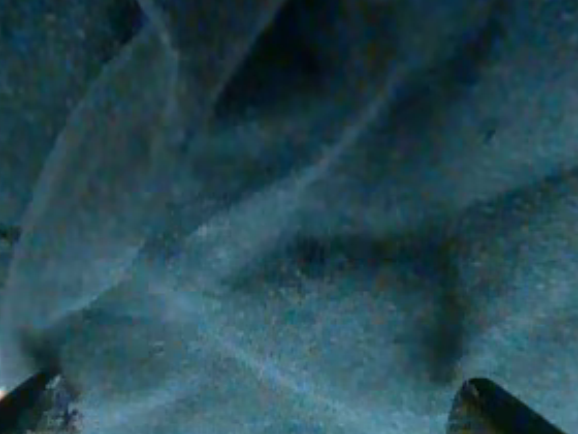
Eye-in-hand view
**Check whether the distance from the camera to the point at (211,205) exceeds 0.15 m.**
No.

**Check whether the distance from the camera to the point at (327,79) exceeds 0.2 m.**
No.

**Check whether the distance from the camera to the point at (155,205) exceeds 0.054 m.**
Yes.

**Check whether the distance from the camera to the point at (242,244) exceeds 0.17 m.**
No.

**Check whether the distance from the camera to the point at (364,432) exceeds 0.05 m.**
Yes.

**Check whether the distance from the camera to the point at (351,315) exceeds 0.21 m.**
No.

